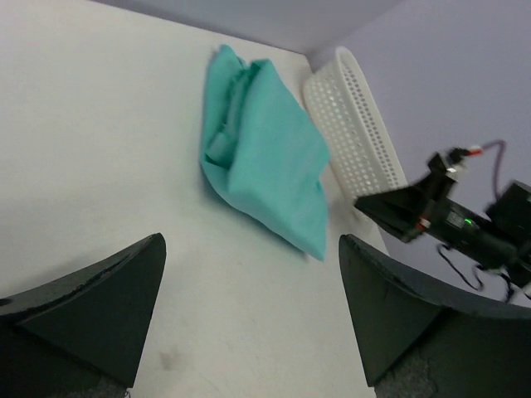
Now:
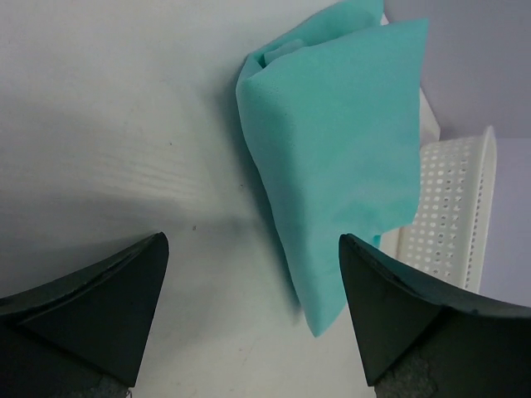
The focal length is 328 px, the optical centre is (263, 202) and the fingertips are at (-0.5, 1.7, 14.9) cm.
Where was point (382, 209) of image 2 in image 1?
[310, 167]
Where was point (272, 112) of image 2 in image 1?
[245, 195]
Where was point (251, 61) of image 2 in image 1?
[205, 163]
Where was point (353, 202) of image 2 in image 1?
[299, 184]
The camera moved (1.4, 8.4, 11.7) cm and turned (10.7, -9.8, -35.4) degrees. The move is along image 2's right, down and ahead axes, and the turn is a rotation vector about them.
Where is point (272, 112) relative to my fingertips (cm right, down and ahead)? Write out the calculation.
In image 1: (245, 195)
Lens distortion: small
Corrected for the turn = (245, 195) rotated by (-10.7, 9.8, 35.4) degrees = (287, 261)
Parallax in y = 261 - 112 = 149 px
Pixels from centre = 261 - 202 = 59 px
Depth = (focal length · move down - pixels from centre · move ahead) / parallax = (328 · 8.4 - 59 · 11.7) / 149 = (2755.2 - 690.3) / 149 = 2064.9 / 149 = 13.9 cm
Right of the camera = (x - centre x) · depth / focal length = (272 - 263) · 13.9 / 328 = 0.4 cm
Down from the camera = (y - centre y) · depth / focal length = (112 - 202) · 13.9 / 328 = -3.8 cm
Offset = (right, down, depth) - fingertips = (0.4, -3.8, 13.9) - (-0.5, 1.7, 14.9) = (0.9, -5.5, -1.0) cm
Between the fingers? no
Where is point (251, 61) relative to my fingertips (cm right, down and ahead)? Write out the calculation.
In image 1: (205, 163)
Lens distortion: small
Corrected for the turn = (205, 163) rotated by (-10.7, 9.8, 35.4) degrees = (273, 212)
Parallax in y = 212 - 61 = 151 px
Pixels from centre = 212 - 202 = 10 px
Depth = (focal length · move down - pixels from centre · move ahead) / parallax = (328 · 8.4 - 10 · 11.7) / 151 = (2755.2 - 117) / 151 = 2638.2 / 151 = 17.5 cm
Right of the camera = (x - centre x) · depth / focal length = (251 - 263) · 17.5 / 328 = -0.6 cm
Down from the camera = (y - centre y) · depth / focal length = (61 - 202) · 17.5 / 328 = -7.5 cm
Offset = (right, down, depth) - fingertips = (-0.6, -7.5, 17.5) - (-0.5, 1.7, 14.9) = (-0.1, -9.2, 2.6) cm
Between the fingers? no
